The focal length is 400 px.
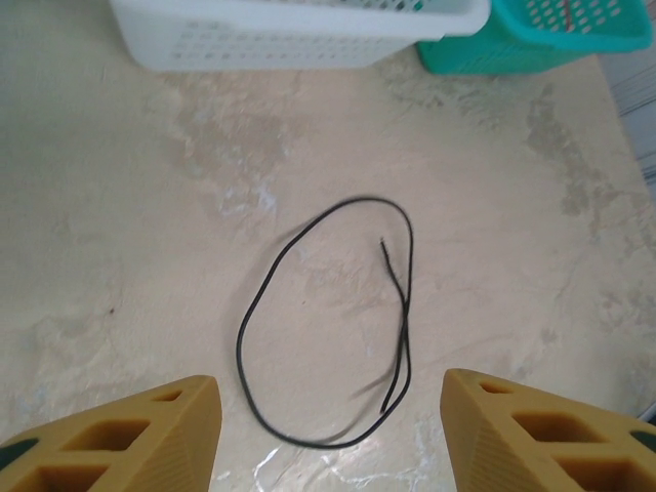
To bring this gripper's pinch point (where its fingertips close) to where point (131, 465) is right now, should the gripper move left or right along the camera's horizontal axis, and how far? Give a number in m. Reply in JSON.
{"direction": "left", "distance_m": 0.029}

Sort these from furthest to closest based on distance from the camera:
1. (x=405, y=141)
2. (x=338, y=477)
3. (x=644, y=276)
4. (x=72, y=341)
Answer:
(x=644, y=276) > (x=405, y=141) > (x=338, y=477) > (x=72, y=341)

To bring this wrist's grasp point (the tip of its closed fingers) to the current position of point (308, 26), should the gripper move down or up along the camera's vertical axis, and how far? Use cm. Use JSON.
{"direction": "up", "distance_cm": 14.4}

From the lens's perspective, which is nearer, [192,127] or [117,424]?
[117,424]

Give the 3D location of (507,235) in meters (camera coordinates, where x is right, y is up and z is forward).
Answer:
(0.183, 0.008, 0.395)

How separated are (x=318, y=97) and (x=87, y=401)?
261mm

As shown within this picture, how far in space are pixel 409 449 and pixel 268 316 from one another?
145 millimetres

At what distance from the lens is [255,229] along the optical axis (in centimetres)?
27.4

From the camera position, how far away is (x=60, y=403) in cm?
20.3

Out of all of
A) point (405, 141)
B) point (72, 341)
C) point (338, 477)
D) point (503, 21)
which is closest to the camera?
point (72, 341)

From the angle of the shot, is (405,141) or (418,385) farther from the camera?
(405,141)

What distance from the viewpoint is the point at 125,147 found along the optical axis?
24.6 cm

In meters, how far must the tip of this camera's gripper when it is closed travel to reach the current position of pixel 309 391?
0.18

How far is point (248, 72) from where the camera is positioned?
0.980 ft

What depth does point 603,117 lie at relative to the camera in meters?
0.55

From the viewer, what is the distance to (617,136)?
1.806 feet

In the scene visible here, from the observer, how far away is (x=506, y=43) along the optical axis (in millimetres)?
306

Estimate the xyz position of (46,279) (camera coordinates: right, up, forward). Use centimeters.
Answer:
(-14.9, -1.9, 21.2)

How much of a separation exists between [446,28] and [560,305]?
0.30m

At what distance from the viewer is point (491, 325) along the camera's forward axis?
357mm

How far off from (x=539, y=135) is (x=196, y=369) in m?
0.45

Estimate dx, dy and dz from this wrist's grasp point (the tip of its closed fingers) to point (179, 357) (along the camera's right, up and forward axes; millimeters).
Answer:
(-85, -33, 140)

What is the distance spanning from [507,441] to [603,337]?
466 millimetres

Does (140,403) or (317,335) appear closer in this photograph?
(140,403)

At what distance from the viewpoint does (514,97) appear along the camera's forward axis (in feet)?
1.49

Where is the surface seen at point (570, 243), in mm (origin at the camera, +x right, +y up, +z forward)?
(275, 0, 441)

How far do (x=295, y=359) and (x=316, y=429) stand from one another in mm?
48
